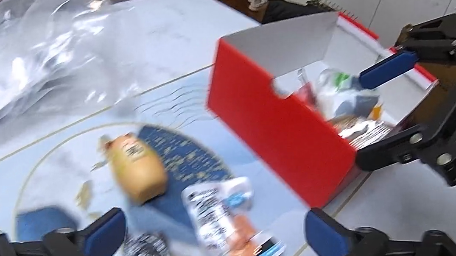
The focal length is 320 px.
With the camera held level facing south, which way from centre lies the tan egg-shaped figurine, west or east?
=> east
If the camera swivels sideways, in which direction, left or right, is the tan egg-shaped figurine lost before it is ever centred?
=> right
